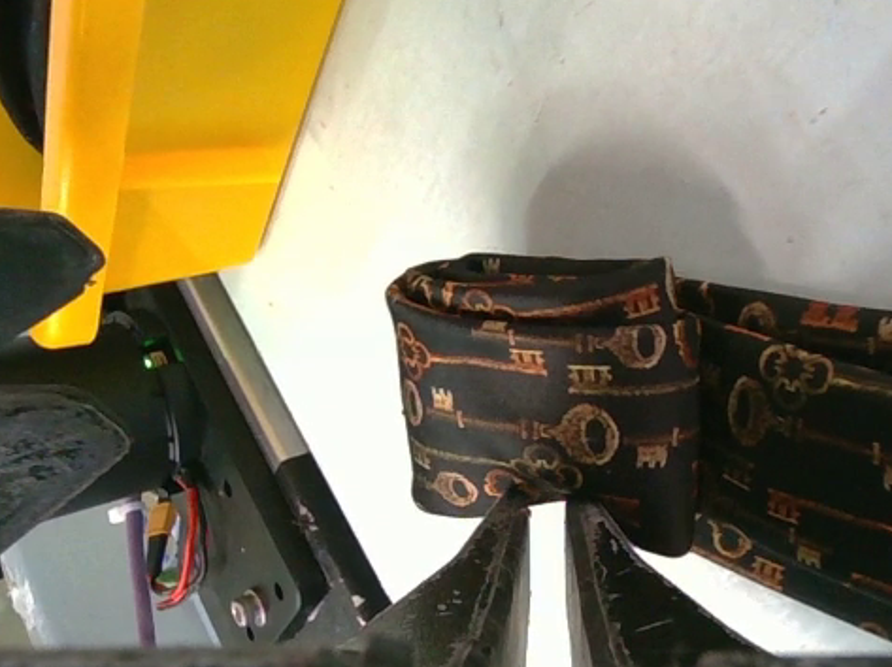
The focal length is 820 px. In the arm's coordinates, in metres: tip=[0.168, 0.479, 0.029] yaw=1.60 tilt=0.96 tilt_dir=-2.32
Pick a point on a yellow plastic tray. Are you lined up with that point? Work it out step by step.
Yellow plastic tray: at (189, 42)
Spot straight below the gripper: (615, 480)
Error right in the picture ~ -0.079 m
Error up in the picture ~ 0.086 m
Picture right, in the arm's axes = (cos(yaw), sin(yaw)) = (cos(1.60), sin(1.60)) = (-0.029, 1.000)
Picture up, in the arm's axes = (-sin(yaw), cos(yaw)) = (-1.000, -0.029)
Move = error right * picture right + error up * picture up = -0.079 * (-0.029, 1.000) + 0.086 * (-1.000, -0.029) = (-0.084, -0.081) m
New position = tip + move = (0.168, 0.479) + (-0.084, -0.081) = (0.084, 0.398) m
Length of the move = sqrt((-0.084)**2 + (-0.081)**2) = 0.117 m
Lined up (within 0.02 m)? 0.117 >= 0.02, so no
